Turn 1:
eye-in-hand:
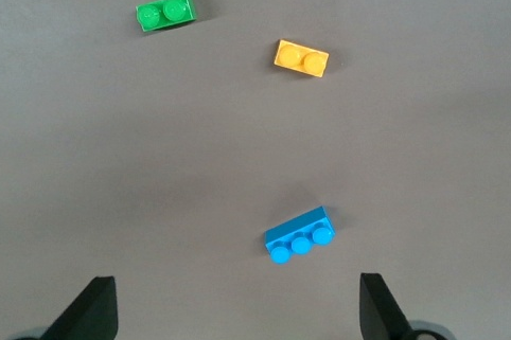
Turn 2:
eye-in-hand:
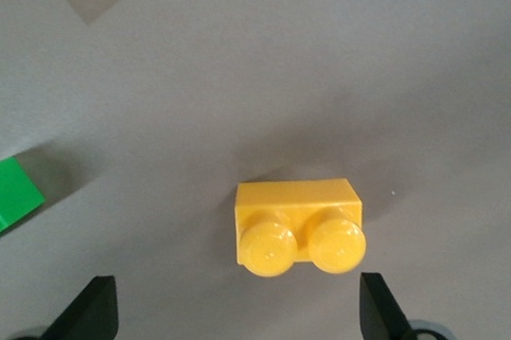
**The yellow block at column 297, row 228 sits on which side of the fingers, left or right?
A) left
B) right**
B) right

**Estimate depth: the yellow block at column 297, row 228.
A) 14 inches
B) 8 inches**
B) 8 inches

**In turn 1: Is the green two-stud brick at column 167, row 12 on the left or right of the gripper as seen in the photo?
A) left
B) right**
A) left

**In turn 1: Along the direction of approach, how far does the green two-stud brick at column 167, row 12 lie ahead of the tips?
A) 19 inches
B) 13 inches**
B) 13 inches

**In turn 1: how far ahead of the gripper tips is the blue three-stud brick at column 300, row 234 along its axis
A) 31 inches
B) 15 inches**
B) 15 inches

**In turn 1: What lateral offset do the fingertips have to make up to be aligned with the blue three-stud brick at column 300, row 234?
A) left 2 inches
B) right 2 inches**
B) right 2 inches

